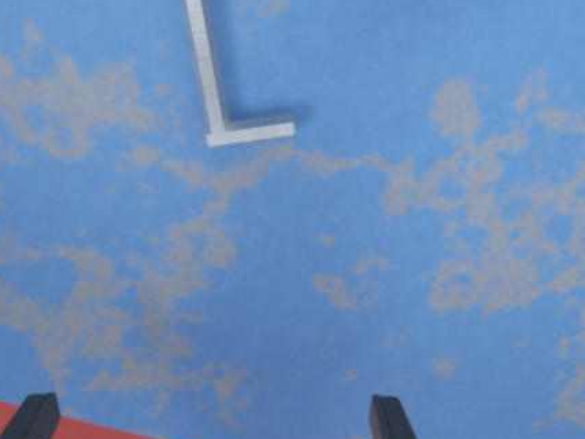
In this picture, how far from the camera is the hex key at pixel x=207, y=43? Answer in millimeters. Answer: 168 millimeters or so.
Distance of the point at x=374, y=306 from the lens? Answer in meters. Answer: Close to 0.235 meters.
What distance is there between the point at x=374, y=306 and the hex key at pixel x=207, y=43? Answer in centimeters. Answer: It's about 13.5 centimeters.
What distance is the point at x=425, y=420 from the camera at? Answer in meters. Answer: It's 0.276 meters away.
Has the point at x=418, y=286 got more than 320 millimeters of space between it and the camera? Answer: No
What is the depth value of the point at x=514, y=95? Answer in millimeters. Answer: Close to 193 millimeters.
